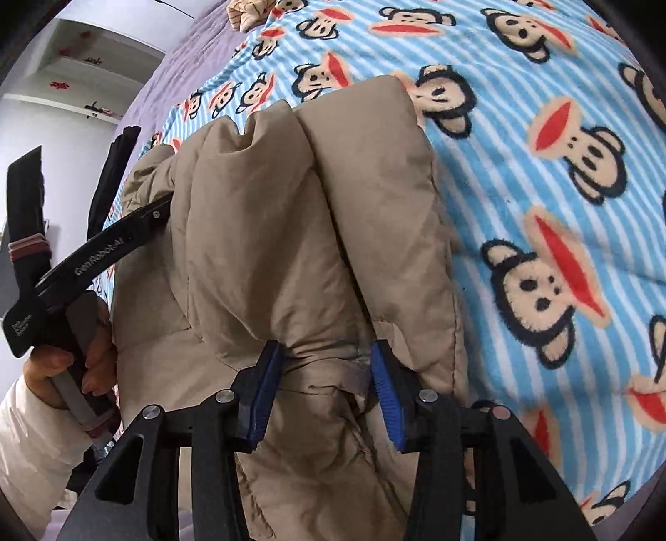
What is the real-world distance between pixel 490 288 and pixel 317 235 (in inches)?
3.85

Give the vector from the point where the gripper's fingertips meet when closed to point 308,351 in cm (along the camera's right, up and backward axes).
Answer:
(-0.9, 0.6, 1.4)

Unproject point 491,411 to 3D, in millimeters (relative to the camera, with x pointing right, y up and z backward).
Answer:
(55, -42, -64)

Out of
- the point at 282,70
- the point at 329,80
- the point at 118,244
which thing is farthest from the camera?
the point at 282,70

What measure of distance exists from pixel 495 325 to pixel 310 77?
0.912 ft

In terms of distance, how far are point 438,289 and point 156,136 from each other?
654mm

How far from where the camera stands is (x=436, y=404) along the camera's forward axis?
69mm

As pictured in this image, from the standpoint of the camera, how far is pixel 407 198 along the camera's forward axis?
0.297ft

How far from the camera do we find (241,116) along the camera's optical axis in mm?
271

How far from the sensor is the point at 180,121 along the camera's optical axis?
0.392m

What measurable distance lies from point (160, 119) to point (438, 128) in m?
0.713

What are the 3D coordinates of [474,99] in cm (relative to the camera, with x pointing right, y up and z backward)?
(9.8, 12.3, -11.5)

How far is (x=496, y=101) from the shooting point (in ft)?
0.353

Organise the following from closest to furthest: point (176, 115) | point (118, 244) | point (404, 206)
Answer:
1. point (404, 206)
2. point (118, 244)
3. point (176, 115)

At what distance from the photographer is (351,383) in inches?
4.49

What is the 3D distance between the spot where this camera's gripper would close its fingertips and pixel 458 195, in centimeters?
12.1

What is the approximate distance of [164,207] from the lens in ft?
0.471

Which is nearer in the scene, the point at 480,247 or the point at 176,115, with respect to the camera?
the point at 480,247

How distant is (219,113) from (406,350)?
41.7cm

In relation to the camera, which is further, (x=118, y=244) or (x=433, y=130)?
(x=433, y=130)

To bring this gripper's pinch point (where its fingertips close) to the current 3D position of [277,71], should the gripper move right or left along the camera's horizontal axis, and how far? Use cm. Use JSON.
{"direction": "left", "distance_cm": 6.3}

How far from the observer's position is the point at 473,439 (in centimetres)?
6.1

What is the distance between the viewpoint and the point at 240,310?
108 mm

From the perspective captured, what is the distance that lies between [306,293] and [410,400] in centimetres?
6.2

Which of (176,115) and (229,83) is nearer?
(229,83)

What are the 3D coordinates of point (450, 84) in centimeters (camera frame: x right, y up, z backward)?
(8.8, 14.2, -12.4)

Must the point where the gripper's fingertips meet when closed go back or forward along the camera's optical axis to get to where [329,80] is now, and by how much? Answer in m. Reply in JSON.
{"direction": "forward", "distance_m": 0.065}
